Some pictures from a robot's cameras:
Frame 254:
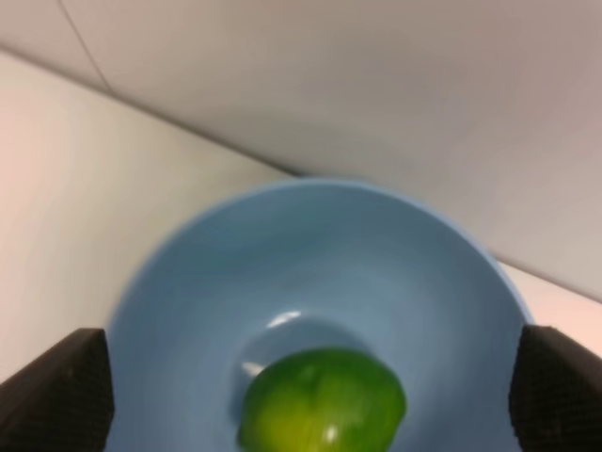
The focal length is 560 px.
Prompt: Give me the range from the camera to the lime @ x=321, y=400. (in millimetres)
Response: It's roughly 248 mm from the lens.

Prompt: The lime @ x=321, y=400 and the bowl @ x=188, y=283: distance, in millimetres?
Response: It's about 96 mm.

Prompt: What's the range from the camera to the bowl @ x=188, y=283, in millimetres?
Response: The camera is 297 mm from the bowl @ x=188, y=283.

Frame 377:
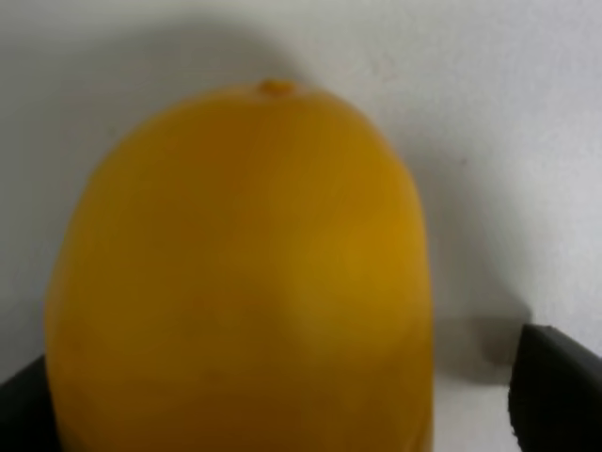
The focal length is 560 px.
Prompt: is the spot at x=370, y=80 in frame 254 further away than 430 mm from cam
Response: No.

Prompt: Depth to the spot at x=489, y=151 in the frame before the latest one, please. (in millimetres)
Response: 239 mm or so.

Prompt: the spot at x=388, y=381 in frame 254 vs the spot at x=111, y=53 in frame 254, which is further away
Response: That would be the spot at x=111, y=53 in frame 254.

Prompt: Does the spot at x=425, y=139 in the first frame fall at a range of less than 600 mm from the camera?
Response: Yes.

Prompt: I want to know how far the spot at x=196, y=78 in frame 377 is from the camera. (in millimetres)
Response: It's 107 mm away.

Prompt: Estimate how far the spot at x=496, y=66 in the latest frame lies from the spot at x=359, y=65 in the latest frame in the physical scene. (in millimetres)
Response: They're about 25 mm apart.

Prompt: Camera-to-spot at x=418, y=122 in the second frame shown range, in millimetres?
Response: About 108 mm.

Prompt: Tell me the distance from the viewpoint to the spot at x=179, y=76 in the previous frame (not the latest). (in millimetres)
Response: Depth: 324 mm.

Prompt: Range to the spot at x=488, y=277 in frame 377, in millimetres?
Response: Approximately 118 mm.

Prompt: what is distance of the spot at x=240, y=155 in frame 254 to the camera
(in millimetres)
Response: It's about 385 mm away.

